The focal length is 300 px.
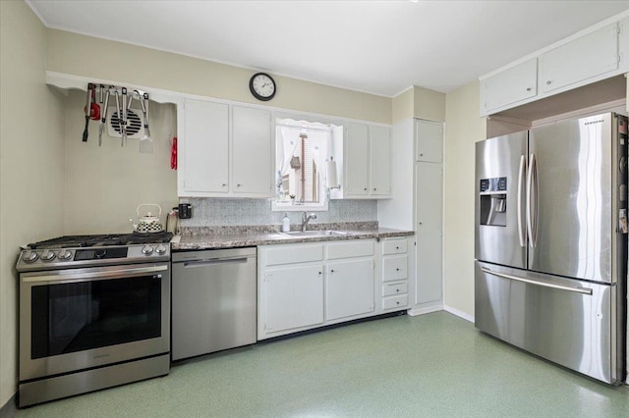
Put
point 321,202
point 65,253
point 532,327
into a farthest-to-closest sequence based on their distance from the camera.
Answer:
point 321,202 > point 532,327 > point 65,253

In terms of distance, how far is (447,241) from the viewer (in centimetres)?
364

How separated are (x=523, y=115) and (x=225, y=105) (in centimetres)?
316

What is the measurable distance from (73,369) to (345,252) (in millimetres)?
2342

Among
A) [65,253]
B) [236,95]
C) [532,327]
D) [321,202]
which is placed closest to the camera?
[65,253]

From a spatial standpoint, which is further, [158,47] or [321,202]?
[321,202]

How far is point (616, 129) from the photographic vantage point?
6.82 ft

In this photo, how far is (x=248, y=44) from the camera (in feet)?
8.56

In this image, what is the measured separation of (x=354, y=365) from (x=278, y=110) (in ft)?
8.31

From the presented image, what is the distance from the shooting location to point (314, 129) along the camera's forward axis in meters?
3.71

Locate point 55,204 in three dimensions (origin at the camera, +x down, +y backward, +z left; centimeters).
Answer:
(-4, -241, 210)

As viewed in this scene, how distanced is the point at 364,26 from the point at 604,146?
195 cm

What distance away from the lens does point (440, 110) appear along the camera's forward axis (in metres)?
3.67

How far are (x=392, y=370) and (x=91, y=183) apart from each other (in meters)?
3.01

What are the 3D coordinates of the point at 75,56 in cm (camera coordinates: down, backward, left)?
(-125, -242, 195)

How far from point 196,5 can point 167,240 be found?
5.72ft

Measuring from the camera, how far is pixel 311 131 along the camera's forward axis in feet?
12.2

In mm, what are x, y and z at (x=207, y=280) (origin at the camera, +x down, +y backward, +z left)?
(592, -2465, 886)

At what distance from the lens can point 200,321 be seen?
2.44m

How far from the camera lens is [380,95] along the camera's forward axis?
12.3ft

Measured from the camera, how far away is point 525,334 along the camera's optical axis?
2549 millimetres

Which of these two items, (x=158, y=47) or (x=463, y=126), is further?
(x=463, y=126)
